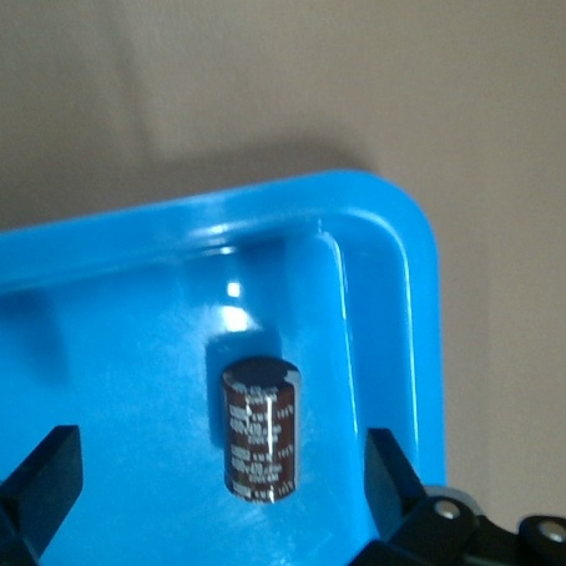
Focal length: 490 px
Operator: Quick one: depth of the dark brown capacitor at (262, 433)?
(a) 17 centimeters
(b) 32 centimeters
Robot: (a) 17 centimeters
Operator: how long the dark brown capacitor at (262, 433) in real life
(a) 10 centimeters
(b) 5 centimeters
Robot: (b) 5 centimeters
